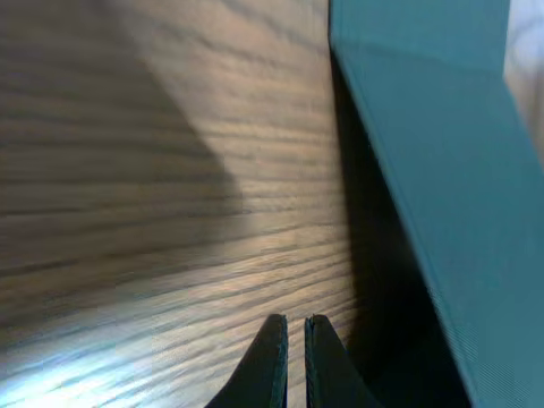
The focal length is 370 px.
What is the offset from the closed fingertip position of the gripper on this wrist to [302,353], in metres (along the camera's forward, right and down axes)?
(0.055, 0.006, 0.027)

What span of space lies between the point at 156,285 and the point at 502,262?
0.480ft

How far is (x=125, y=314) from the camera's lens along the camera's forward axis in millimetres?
98

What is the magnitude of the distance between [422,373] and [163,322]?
0.504 feet

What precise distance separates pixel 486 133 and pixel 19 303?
0.707 ft

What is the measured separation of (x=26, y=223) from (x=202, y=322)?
56 mm

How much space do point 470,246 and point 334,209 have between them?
0.058 metres

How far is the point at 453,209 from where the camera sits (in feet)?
0.478

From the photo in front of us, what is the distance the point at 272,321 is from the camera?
0.088m

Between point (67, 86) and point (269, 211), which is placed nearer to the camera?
point (67, 86)

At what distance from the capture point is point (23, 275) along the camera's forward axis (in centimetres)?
8.2

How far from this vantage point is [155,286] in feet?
0.337

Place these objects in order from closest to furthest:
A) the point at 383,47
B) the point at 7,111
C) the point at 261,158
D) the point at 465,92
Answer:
the point at 7,111, the point at 261,158, the point at 383,47, the point at 465,92

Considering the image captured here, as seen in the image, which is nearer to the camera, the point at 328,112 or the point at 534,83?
the point at 328,112

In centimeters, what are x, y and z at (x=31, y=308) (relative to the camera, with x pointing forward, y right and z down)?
(8.4, -5.2, 2.3)

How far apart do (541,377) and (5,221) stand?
0.194 m

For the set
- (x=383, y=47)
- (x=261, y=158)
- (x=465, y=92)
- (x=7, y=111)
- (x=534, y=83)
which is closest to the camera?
(x=7, y=111)

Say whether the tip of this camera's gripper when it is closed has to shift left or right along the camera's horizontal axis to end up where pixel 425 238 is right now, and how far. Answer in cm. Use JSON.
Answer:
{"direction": "right", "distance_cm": 4.8}

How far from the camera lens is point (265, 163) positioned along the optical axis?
0.123 meters

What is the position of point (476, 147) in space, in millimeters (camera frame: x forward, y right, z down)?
(180, 105, -29)

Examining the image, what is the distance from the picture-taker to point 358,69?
0.457 feet

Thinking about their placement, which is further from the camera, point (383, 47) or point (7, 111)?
point (383, 47)

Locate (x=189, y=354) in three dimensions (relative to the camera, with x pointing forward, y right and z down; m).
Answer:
(0.113, -0.025, 0.046)

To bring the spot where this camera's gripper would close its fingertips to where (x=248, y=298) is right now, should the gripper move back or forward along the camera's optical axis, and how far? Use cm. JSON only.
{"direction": "forward", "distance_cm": 3.1}

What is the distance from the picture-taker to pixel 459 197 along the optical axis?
6.00 inches

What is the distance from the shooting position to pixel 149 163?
0.317 feet

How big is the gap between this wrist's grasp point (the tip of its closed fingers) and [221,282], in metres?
0.033
